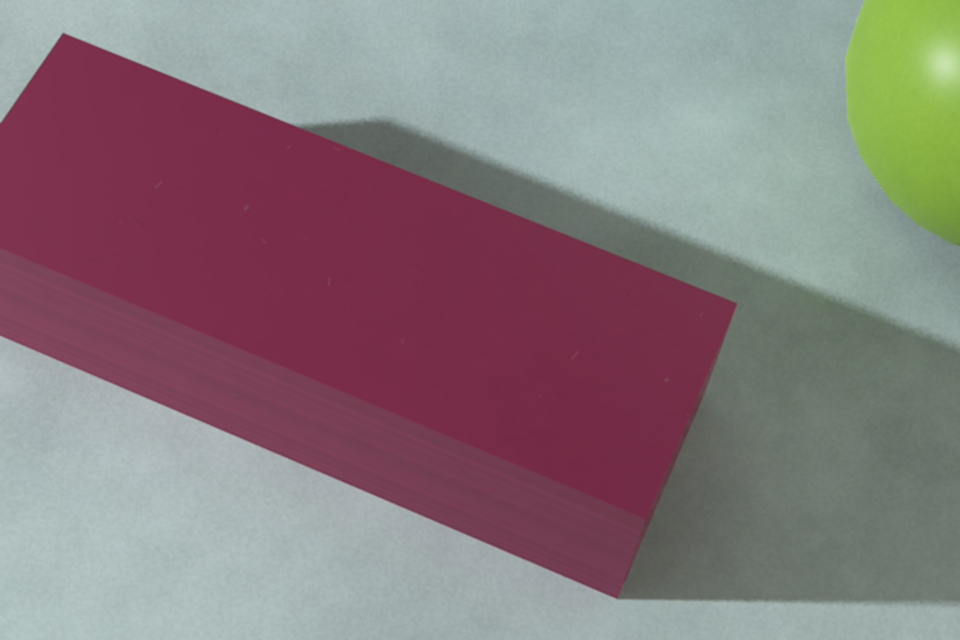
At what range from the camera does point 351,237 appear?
1.188ft

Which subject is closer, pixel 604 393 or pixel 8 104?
pixel 604 393

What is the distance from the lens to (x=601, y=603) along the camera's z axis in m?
0.370

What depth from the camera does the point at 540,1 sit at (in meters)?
0.439

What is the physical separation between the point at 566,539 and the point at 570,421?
0.080 ft

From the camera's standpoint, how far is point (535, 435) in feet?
1.132

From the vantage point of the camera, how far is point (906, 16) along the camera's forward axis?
1.235ft

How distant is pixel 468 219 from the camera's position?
36.6 centimetres

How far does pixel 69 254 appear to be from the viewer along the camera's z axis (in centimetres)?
35.6

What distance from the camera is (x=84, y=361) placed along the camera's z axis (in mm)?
381

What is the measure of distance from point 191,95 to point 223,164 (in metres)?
0.017

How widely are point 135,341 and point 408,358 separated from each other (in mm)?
52

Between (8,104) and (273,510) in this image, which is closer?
(273,510)

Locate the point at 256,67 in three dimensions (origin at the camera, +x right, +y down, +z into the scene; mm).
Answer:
(-47, -54, 424)

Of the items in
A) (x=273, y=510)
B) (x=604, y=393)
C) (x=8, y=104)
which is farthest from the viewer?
(x=8, y=104)

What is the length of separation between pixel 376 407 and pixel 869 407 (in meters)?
0.106

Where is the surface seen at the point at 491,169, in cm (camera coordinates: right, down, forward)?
(0.2, -3.1, 41.6)

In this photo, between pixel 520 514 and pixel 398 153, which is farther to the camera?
pixel 398 153

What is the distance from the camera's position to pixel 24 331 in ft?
1.252

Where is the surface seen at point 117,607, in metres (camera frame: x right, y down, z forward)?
(-0.066, 0.052, 0.362)

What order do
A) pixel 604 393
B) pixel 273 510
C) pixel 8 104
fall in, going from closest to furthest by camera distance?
pixel 604 393 → pixel 273 510 → pixel 8 104

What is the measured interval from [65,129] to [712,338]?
12.5cm

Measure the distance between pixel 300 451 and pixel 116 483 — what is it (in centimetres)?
3.5
